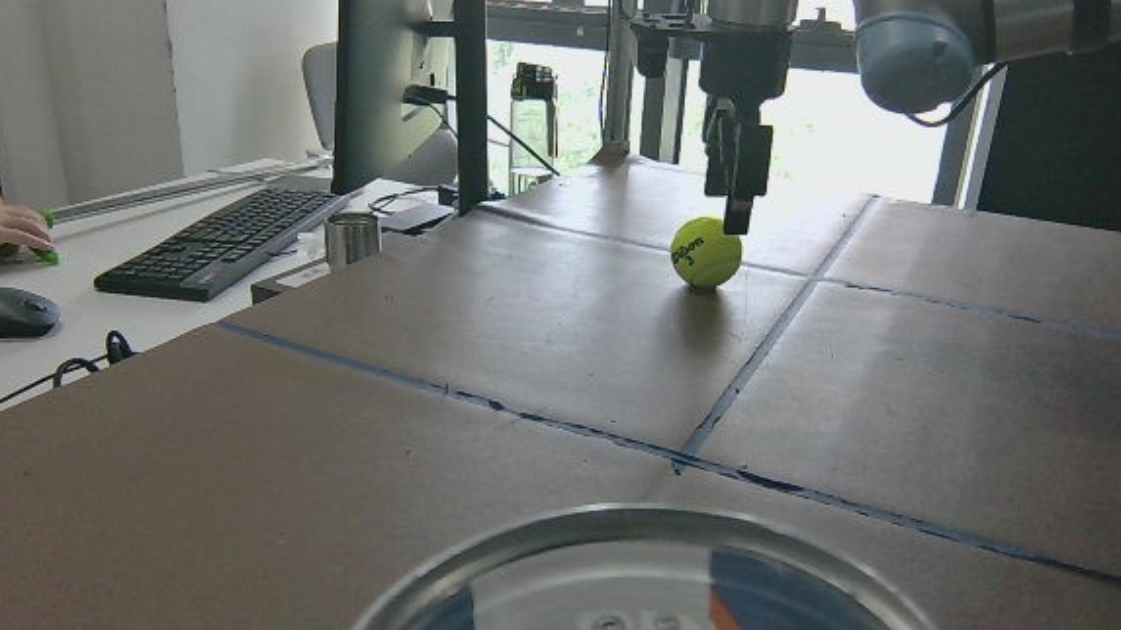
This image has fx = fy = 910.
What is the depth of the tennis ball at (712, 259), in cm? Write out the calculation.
Real size ≈ 6.4 cm
Edge pixels: (680, 230), (731, 276)
Size in the image = √((731 − 680)² + (276 − 230)²) = 69 px
Depth = focal length × real size / size in the image = 910 × 6.4 / 69 = 84.4 cm
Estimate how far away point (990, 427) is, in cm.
63.7
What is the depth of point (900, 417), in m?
0.64
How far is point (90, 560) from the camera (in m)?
0.45
